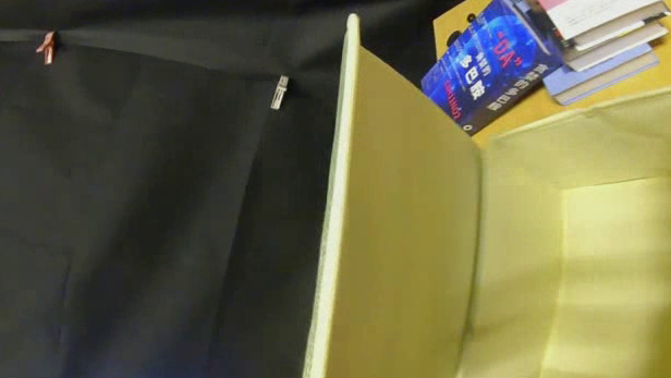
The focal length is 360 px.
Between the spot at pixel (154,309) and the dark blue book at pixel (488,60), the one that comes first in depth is the dark blue book at pixel (488,60).
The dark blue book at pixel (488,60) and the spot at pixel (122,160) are 0.820 m apart.
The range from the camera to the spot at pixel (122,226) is 0.746 m.
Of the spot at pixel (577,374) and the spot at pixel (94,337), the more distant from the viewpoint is the spot at pixel (94,337).
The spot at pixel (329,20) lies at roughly 0.815 m from the camera.
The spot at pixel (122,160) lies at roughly 0.775 m from the camera.
